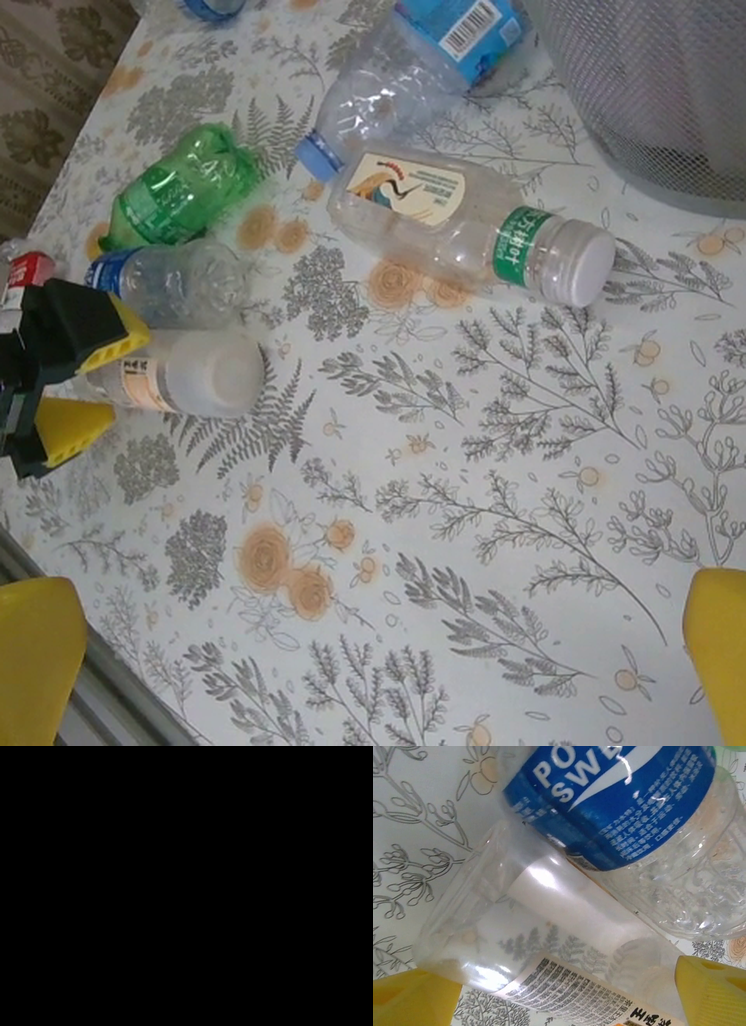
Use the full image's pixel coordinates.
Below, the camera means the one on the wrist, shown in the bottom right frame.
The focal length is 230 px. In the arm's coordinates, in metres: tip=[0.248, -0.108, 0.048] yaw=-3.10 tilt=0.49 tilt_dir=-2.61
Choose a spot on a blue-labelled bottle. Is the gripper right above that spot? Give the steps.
Blue-labelled bottle: pixel (617, 798)
Where the gripper would land: (537, 935)
Gap right in the picture ≈ 0.006 m
Gap up in the picture ≈ 0.064 m
Picture right, in the arm's axes = (cos(yaw), sin(yaw)) = (cos(-3.10), sin(-3.10)) = (-0.999, -0.042)
Picture up, in the arm's axes = (-sin(yaw), cos(yaw)) = (0.042, -0.999)
Move = gap right × picture right + gap up × picture up = 0.006 × (-0.999, -0.042) + 0.064 × (0.042, -0.999) = (-0.003, -0.064) m
Goal = tip + move = (0.248, -0.108) + (-0.003, -0.064) = (0.245, -0.172) m
Length of the move = √((-0.003)² + (-0.064)²) = 0.064 m
Lined up (within 0.02 m)? 0.064 ≥ 0.02, so no
